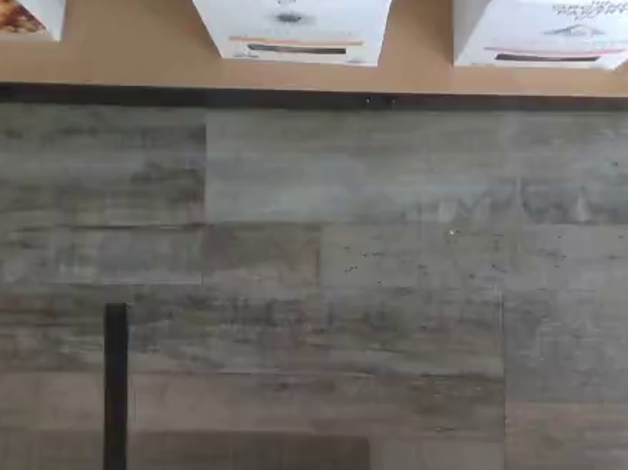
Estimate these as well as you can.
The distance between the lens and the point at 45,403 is 28.1 inches.
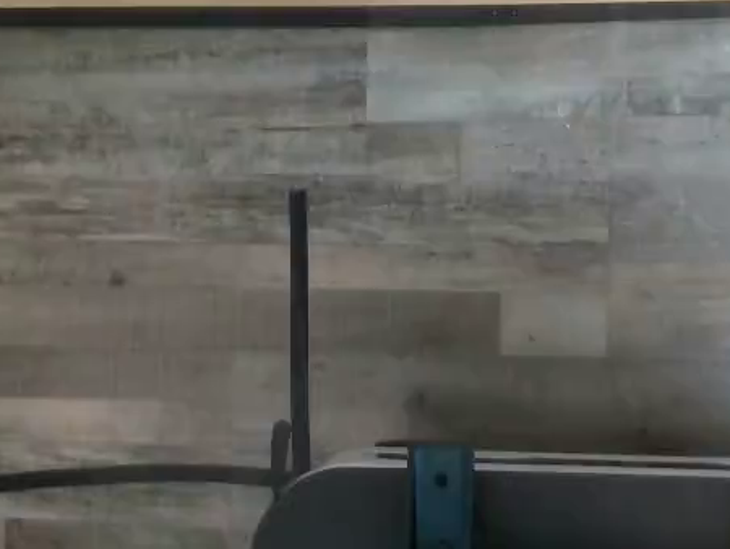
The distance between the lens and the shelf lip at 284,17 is 39.7 inches.
